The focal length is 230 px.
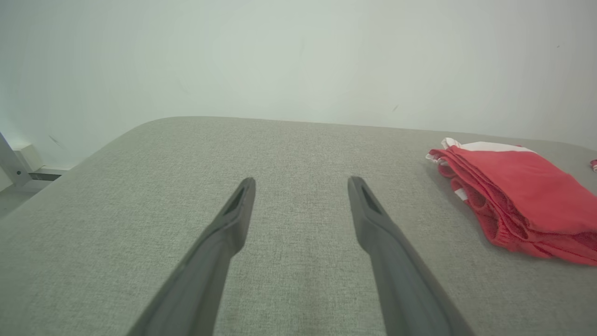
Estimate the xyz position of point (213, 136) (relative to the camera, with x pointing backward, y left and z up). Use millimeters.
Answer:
(-387, 148, 72)

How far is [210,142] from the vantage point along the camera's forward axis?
1.205 feet

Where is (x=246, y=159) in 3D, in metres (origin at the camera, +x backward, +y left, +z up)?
(-0.320, 0.075, 0.026)

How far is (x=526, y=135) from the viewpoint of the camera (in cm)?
67.2

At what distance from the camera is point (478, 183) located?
239 millimetres

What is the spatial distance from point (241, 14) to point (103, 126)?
1.742ft

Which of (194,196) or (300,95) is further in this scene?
(300,95)

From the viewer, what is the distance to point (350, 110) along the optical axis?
0.648 meters

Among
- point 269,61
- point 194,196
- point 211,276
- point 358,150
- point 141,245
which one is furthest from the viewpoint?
point 269,61

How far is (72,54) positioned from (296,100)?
1.993ft

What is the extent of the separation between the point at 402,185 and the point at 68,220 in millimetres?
384

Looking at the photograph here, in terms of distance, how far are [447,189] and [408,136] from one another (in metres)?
0.172

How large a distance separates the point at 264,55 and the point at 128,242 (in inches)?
20.93

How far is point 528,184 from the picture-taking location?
0.763 feet

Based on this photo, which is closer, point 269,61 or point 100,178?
point 100,178

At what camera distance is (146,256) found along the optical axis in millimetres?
199

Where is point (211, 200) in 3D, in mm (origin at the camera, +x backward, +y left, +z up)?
(-253, 98, -26)

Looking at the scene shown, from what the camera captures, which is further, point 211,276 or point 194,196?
point 194,196

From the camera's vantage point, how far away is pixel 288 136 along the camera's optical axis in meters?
0.398

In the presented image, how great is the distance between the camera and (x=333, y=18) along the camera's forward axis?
1.748 feet

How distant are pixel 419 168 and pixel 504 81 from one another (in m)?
0.540

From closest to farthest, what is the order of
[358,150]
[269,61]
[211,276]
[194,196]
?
[211,276] → [194,196] → [358,150] → [269,61]

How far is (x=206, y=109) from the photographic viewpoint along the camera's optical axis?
646mm
